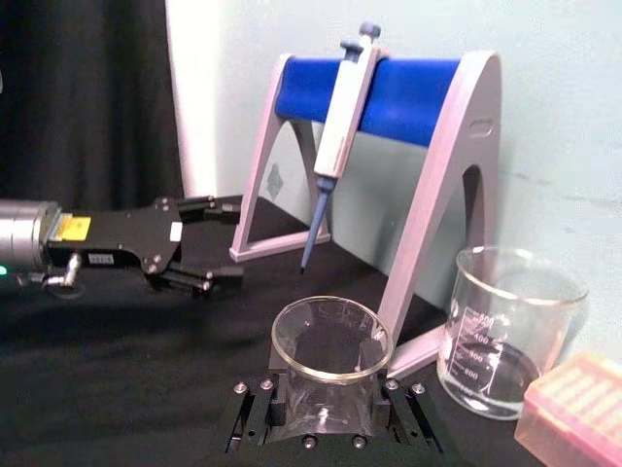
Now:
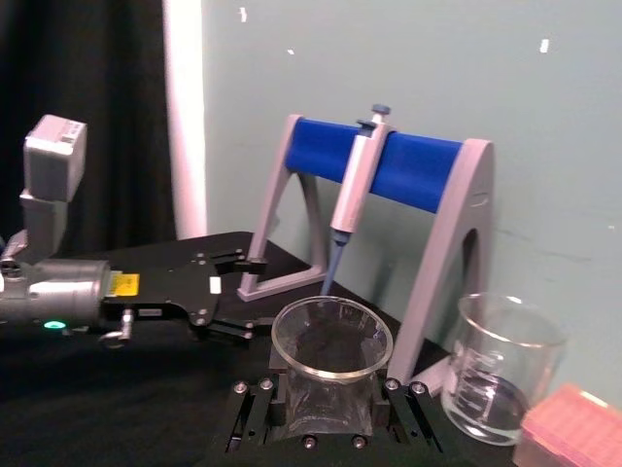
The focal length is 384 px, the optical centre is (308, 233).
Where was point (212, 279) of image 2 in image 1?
[173, 226]
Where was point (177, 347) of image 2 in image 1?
[155, 305]
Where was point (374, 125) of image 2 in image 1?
[361, 49]
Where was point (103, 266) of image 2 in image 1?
[48, 206]
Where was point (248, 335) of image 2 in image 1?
[207, 285]
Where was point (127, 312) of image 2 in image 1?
[74, 258]
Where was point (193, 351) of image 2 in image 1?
[172, 309]
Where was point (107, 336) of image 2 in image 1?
[49, 282]
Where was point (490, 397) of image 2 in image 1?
[493, 366]
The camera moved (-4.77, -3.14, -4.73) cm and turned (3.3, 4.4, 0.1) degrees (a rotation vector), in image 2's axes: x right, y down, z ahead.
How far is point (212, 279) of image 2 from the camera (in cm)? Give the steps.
In image 1: (173, 226)
Lens distortion: small
Corrected for the turn = (173, 226) rotated by (-3.3, -4.4, -0.1) degrees = (139, 249)
Parallax in x = 139 − 212 = -73 px
Pixels from centre = 139 − 308 = -169 px
Depth = (focal length × move right − pixels from centre × move ahead) ÷ parallax = (384 × (-4.77) − (-169) × (-4.73)) ÷ (-73) = (-1831.68 − 799.37) ÷ (-73) = -2631.05 ÷ (-73) = 36.0 cm
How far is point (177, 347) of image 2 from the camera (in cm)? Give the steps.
In image 1: (155, 305)
Lens distortion: small
Corrected for the turn = (155, 305) rotated by (-3.3, -4.4, -0.1) degrees = (118, 331)
Parallax in x = 118 − 177 = -59 px
Pixels from centre = 118 − 308 = -190 px
Depth = (focal length × move right − pixels from centre × move ahead) ÷ parallax = (384 × (-4.77) − (-190) × (-4.73)) ÷ (-59) = (-1831.68 − 898.7) ÷ (-59) = -2730.38 ÷ (-59) = 46.3 cm
